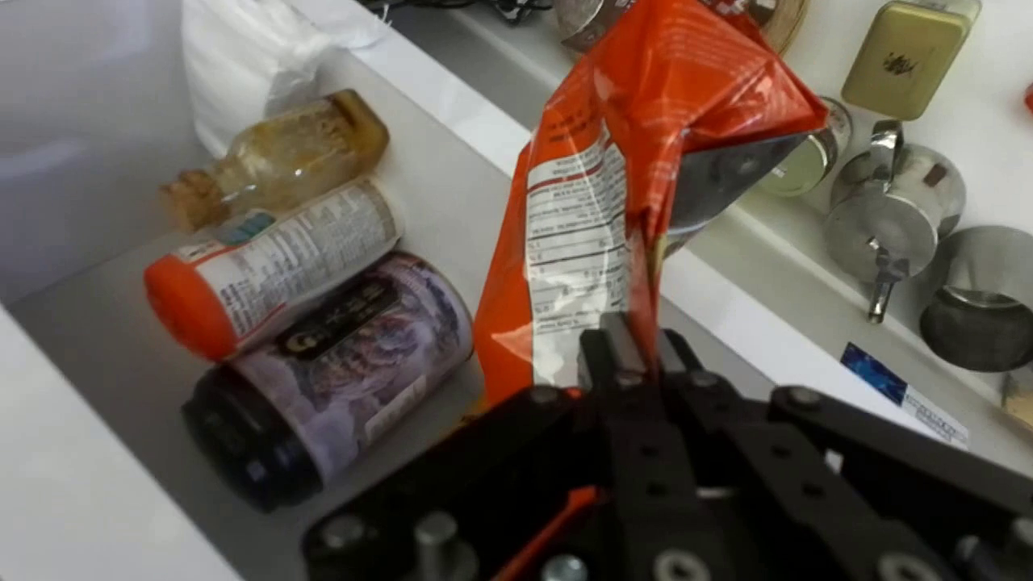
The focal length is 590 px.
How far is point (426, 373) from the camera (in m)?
0.385
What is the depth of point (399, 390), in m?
0.370
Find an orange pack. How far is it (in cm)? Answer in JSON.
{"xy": [679, 89], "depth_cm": 14.7}
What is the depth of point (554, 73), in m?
0.754
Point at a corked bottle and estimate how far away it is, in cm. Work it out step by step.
Position in the image: (310, 148)
Endpoints: (172, 216), (377, 116)
Size in pixels = √((377 - 172)² + (216 - 116)²) = 228 px
Actual size ≈ 12.2 cm
Depth = focal length × actual size / size in pixels = 590 × 12.2 / 228 = 31.6 cm
